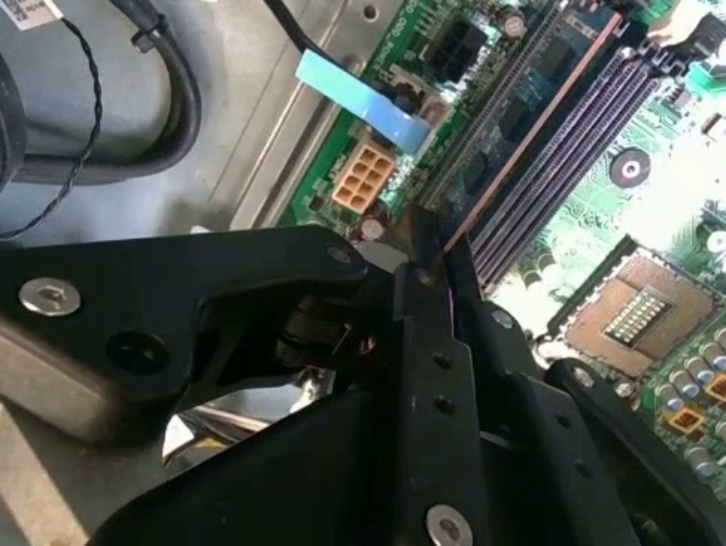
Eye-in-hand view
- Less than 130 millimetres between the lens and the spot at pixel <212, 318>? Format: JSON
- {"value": true}
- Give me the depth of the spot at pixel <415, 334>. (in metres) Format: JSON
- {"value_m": 0.099}
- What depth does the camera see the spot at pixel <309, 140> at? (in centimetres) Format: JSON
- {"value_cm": 17.5}
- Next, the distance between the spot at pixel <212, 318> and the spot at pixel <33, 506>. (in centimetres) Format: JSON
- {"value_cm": 3.3}
